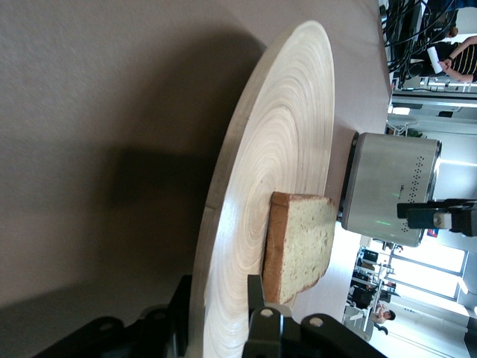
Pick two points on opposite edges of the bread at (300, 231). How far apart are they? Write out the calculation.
Actual size ≈ 11.0 cm
Endpoints: (294, 297), (304, 194)
Size in the image = √((304 - 294)² + (297 - 194)²) = 103 px
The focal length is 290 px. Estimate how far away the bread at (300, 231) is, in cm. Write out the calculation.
Distance = focal length × actual size / size in the image = 290 × 11.0 / 103 = 31.0 cm
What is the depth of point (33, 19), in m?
0.108
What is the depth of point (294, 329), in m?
0.113
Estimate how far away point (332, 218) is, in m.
0.407
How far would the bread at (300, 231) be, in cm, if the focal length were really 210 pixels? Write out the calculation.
Distance = focal length × actual size / size in the image = 210 × 11.0 / 103 = 22.4 cm
